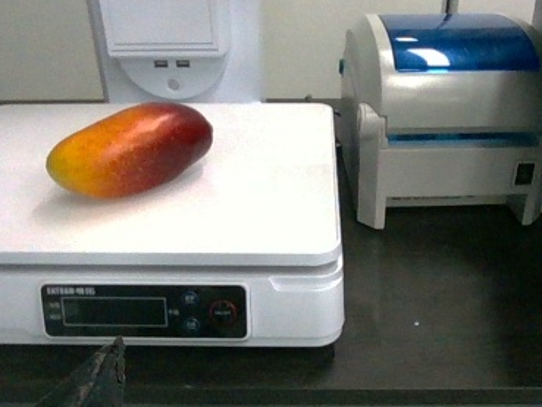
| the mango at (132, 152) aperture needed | 0.056 m |
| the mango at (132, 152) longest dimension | 0.112 m |
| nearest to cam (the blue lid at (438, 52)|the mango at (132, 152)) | the mango |
